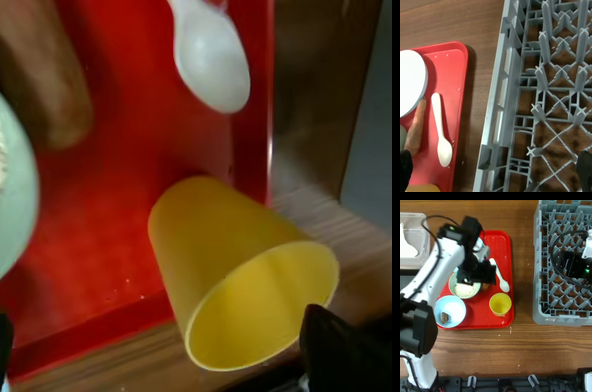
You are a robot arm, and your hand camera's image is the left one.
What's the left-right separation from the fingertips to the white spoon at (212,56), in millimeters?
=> Something like 27mm to the right.
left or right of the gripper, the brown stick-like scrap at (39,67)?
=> left
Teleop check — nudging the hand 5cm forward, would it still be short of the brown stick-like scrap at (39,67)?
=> yep
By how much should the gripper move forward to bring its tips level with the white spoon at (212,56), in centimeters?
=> About 10.9cm.
